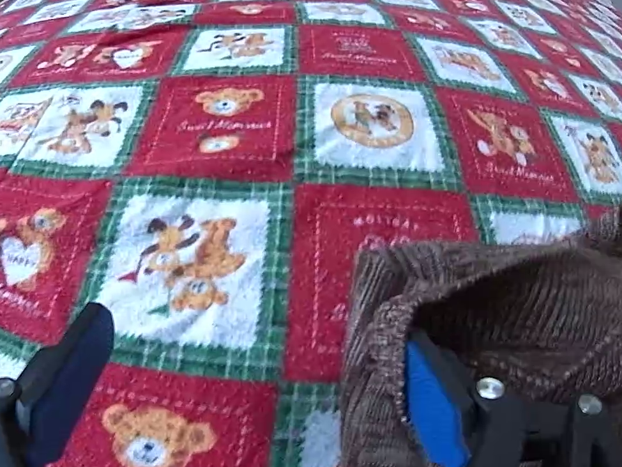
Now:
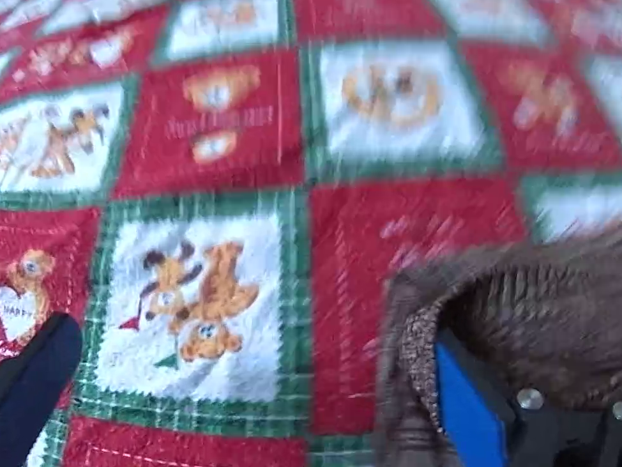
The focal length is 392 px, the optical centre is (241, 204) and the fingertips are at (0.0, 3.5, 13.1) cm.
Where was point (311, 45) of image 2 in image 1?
[309, 75]
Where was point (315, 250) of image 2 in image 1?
[296, 231]
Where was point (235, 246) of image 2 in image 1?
[229, 222]
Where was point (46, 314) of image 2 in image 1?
[50, 267]
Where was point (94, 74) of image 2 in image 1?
[115, 74]
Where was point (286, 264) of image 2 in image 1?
[271, 240]
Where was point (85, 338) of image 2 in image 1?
[84, 287]
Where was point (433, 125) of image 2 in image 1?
[405, 148]
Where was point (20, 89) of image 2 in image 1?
[44, 77]
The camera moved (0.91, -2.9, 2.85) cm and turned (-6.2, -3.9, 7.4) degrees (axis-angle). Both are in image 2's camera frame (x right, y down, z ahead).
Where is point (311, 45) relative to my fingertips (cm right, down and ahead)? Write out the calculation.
Match in image 1: (309, 75)
Lens distortion: too large to triangulate
Estimated depth ≈ 21.5 cm
Right of the camera ≈ 4.1 cm
Down from the camera ≈ -9.3 cm
Offset = (right, down, depth) - fingertips = (4.1, -9.3, 21.5) - (0.0, 3.5, 13.1) = (4.1, -12.8, 8.4) cm
Is that point where the fingertips would close? no
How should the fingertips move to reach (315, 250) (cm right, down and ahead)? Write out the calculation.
Match in image 1: (296, 231)
Lens distortion: small
With the camera's turn undone = (296, 231) rotated by (6.2, 3.9, -7.4) degrees = (324, 180)
Shift in y = 180 - 250 = -70 px
Pixels from centre = 180 - 204 = -24 px
Depth = (focal length * move down - pixels from centre * move ahead) / shift = (392 * (-2.9) - (-24) * 2.85) / (-70) = (-1136.8 - (-68.4)) / (-70) = -1068.4 / (-70) = 15.3 cm
Right of the camera = (x - centre x) * depth / focal length = (315 - 241) * 15.3 / 392 = 2.9 cm
Down from the camera = (y - centre y) * depth / focal length = (250 - 204) * 15.3 / 392 = 1.8 cm
Offset = (right, down, depth) - fingertips = (2.9, 1.8, 15.3) - (0.0, 3.5, 13.1) = (2.9, -1.7, 2.2) cm
Is that point where the fingertips would close? no
